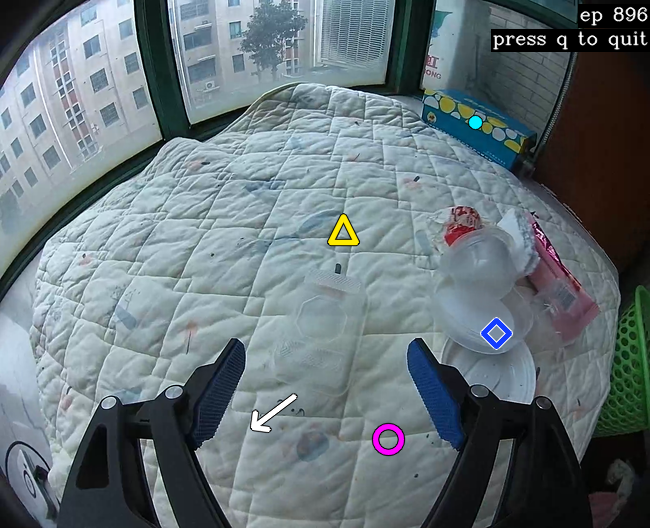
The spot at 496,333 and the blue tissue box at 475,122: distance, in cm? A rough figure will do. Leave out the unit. 39
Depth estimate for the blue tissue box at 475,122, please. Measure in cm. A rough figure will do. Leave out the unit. 33
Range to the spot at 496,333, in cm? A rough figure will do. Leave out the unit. 16
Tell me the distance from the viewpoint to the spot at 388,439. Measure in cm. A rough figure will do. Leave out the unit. 14
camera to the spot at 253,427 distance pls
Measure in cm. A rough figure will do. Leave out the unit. 14
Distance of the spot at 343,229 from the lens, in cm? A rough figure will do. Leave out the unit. 24
